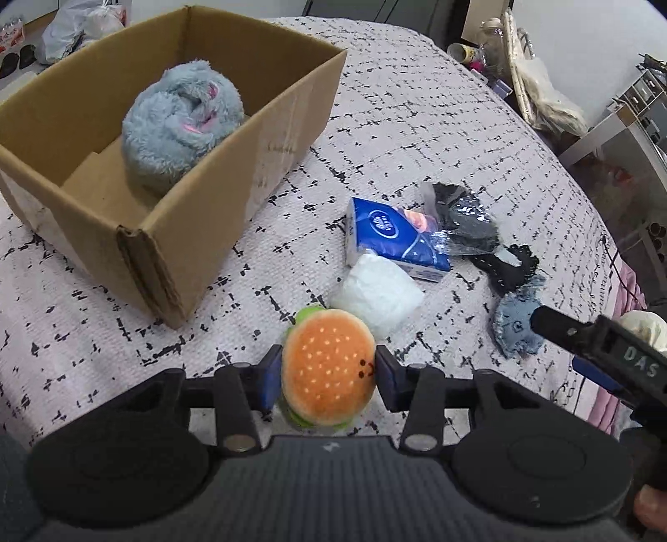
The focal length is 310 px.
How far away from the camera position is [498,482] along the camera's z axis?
1.70 inches

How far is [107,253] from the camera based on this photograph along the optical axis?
88mm

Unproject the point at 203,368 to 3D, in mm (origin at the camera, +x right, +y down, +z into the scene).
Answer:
(-70, 50, 156)

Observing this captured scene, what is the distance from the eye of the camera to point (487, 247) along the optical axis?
23.1 centimetres

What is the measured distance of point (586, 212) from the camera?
42.4 cm

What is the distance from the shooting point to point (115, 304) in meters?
0.151

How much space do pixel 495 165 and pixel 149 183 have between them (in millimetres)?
399

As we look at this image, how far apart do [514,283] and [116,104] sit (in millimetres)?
359

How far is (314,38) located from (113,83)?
0.159 m

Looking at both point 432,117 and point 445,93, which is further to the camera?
point 445,93

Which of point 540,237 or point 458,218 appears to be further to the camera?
point 540,237

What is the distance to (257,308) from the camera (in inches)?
7.09

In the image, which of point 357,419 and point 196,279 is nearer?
point 196,279

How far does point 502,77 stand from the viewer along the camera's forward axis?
0.628 metres

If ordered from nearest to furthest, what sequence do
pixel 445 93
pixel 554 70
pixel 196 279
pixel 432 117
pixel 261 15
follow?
pixel 196 279
pixel 432 117
pixel 445 93
pixel 554 70
pixel 261 15

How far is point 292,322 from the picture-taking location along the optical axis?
0.183m

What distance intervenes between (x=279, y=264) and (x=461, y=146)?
29.1 cm

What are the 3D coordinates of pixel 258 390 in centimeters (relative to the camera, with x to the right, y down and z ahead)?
(-2.4, 3.7, 9.5)

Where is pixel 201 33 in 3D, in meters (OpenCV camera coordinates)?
(-0.113, -0.215, 0.191)

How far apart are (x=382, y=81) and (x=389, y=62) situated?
94 millimetres

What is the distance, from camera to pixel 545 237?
317 millimetres

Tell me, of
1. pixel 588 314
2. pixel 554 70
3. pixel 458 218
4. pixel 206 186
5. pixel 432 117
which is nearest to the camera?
pixel 206 186

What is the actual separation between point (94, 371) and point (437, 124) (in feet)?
1.403
